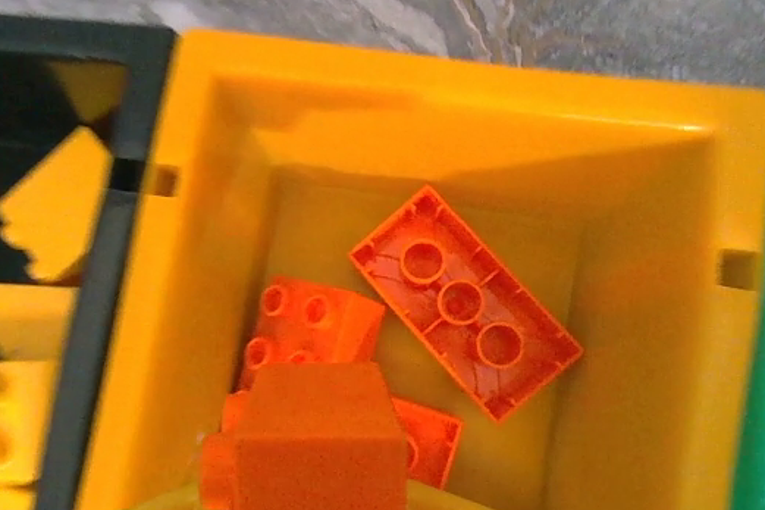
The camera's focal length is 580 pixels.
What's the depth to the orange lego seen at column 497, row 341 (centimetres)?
16.1 centimetres
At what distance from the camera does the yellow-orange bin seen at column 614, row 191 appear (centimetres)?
13.8 centimetres
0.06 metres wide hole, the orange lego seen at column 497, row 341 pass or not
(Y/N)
Y
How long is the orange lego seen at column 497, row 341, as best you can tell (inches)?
2.5 inches
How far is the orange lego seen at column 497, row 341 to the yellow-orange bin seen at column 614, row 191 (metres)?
0.049 metres
